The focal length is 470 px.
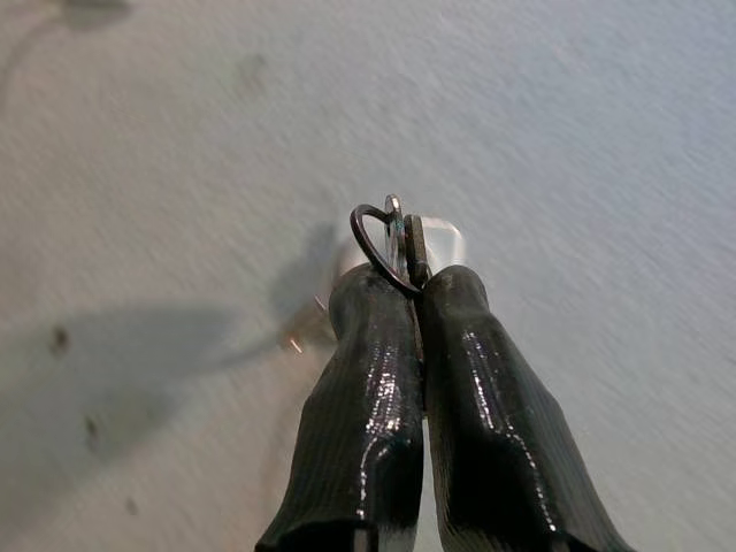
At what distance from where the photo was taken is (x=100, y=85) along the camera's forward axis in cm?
20.9

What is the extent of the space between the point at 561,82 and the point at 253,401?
162mm

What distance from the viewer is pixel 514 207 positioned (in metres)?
0.161

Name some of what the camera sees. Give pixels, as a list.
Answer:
- dark wire key ring (375, 245)

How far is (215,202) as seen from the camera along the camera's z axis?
0.579ft

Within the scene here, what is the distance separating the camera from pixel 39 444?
5.86 inches

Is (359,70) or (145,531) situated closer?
(145,531)

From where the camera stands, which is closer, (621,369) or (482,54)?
(621,369)

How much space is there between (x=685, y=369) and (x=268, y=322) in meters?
0.128

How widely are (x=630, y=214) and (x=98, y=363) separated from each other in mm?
187

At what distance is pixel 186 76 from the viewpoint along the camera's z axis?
204 millimetres

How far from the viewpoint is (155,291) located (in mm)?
165

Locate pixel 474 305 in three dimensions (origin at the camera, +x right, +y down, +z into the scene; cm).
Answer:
(1.9, 0.6, 8.2)

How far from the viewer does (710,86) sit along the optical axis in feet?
0.564

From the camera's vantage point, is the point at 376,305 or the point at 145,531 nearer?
the point at 376,305

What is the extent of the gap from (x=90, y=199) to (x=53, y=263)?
0.029 m

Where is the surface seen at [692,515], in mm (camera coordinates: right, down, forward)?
(84, 65, 121)

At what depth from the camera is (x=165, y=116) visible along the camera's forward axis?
197 millimetres
